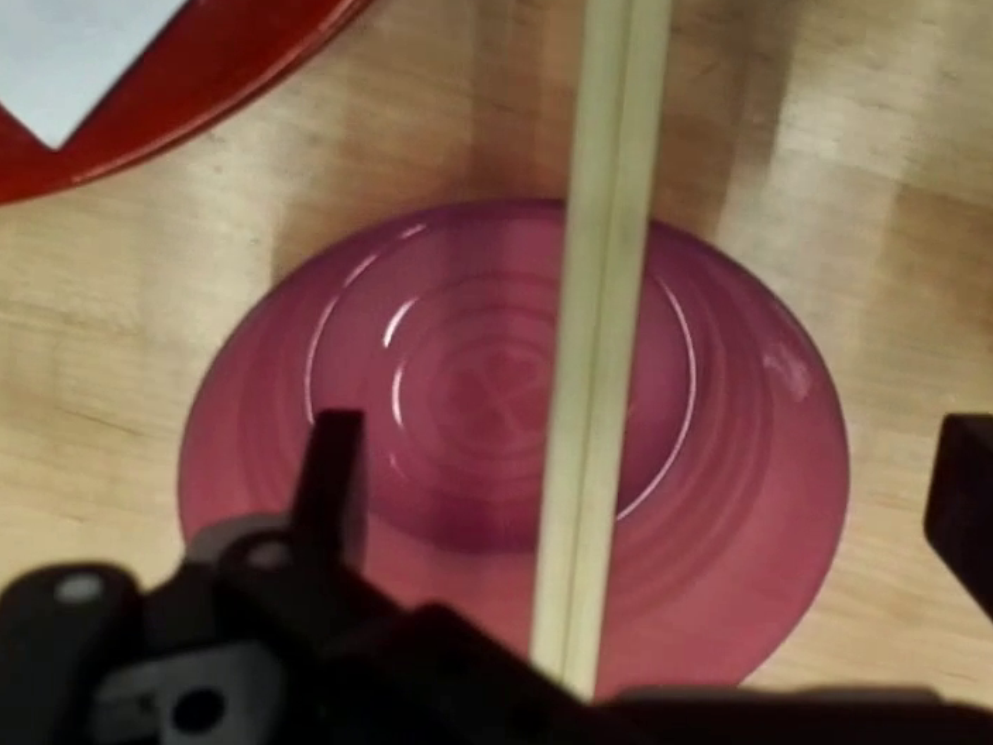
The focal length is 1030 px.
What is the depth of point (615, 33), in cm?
14.3
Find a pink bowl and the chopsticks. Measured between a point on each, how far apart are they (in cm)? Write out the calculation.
Pink bowl: at (742, 531), depth ≈ 20.9 cm
Chopsticks: at (611, 206), depth ≈ 15.3 cm
Difference across the image ≈ 6.8 cm
Depth difference = 20.9 − 15.3 = 5.6 cm
Distance = √(difference across the image² + depth difference²) = √(6.8² + 5.6²) = 8.8 cm
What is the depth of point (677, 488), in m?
0.228
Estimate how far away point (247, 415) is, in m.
0.191
